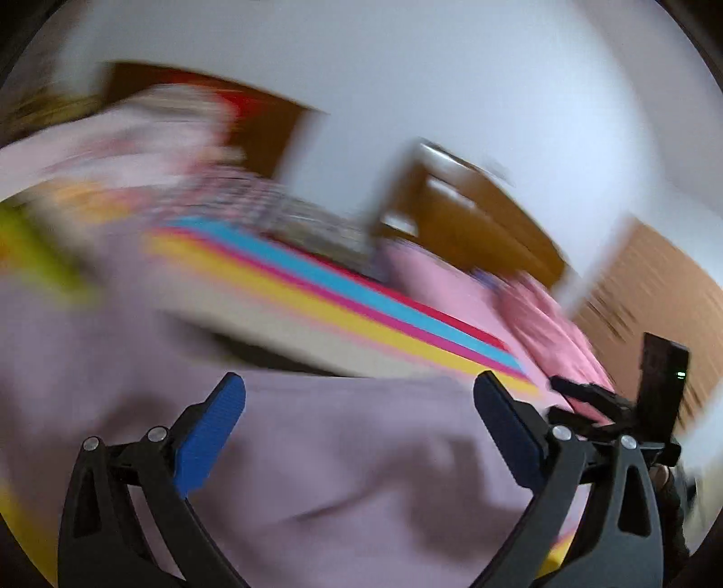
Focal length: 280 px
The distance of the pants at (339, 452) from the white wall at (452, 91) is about 1.7 meters.
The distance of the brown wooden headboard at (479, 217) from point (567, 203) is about 1.0 meters.
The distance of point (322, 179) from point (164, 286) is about 1.4 meters.
